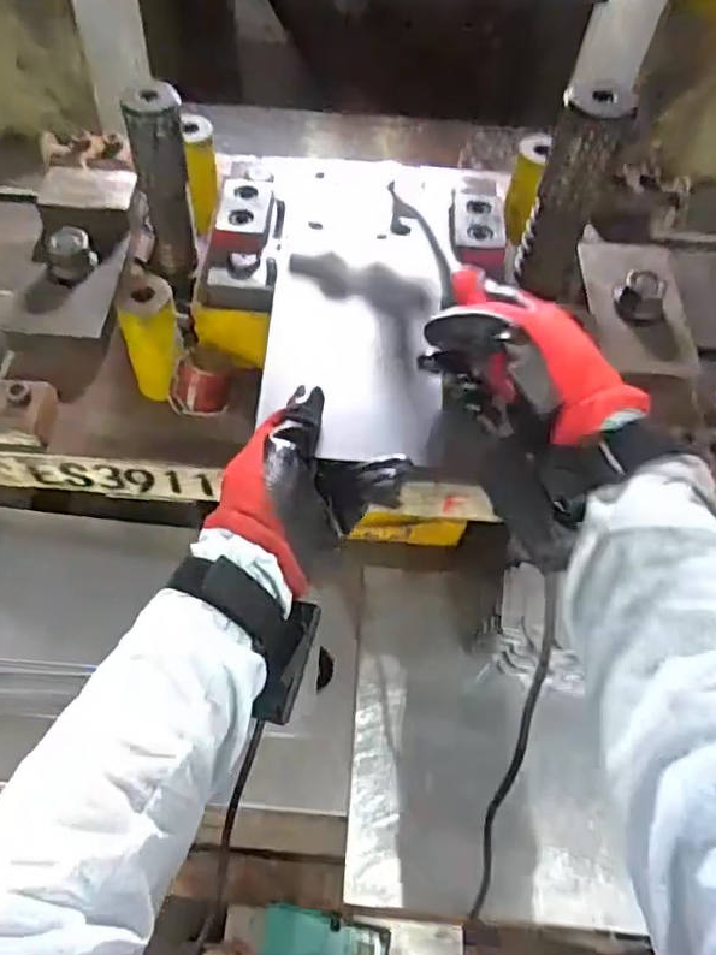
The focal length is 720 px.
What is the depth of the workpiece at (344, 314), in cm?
53.7
